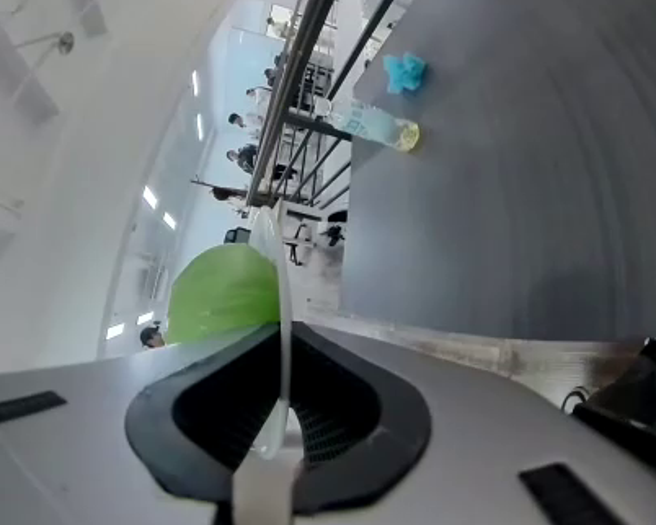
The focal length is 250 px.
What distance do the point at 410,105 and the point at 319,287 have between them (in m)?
2.515

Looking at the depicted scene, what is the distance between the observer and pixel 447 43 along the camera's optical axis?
0.356m

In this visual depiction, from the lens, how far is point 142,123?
2022 mm

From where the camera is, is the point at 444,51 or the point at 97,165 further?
the point at 97,165

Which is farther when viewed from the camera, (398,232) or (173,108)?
(173,108)

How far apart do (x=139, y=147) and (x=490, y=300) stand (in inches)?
123.56

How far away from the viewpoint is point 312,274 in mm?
3190

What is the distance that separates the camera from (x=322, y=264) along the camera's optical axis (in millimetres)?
2945

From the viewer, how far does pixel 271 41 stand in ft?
11.522

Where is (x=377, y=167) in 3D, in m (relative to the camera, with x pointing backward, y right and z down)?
(-0.592, 0.132, -0.237)

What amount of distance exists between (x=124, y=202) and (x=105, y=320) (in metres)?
1.257

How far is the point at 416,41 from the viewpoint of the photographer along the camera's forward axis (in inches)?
17.46

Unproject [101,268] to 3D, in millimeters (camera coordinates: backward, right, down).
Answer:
(-1866, -2217, 175)

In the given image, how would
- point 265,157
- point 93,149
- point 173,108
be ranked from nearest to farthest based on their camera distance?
point 265,157
point 93,149
point 173,108

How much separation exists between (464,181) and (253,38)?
543.8 centimetres

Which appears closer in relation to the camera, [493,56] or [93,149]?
[493,56]

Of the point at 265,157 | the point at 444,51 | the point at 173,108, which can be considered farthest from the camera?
the point at 173,108

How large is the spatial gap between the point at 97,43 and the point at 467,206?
14.227ft

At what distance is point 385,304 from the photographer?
500 mm

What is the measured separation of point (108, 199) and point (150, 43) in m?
2.358

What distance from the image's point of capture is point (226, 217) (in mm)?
4447

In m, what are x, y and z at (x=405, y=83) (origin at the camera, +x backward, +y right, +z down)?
(-0.446, 0.187, -0.379)

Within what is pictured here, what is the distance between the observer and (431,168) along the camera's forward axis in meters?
0.420
